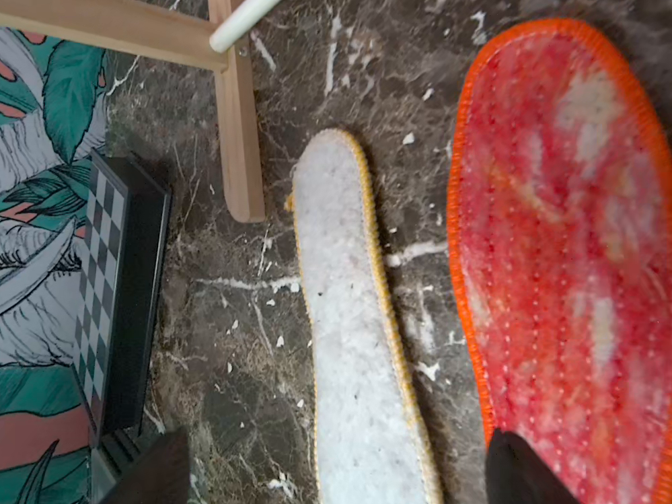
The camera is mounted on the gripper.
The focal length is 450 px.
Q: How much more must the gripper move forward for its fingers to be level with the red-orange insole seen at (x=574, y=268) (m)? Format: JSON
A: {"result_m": 0.056}
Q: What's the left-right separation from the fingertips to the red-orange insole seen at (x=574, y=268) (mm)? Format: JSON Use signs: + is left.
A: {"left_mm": -75}
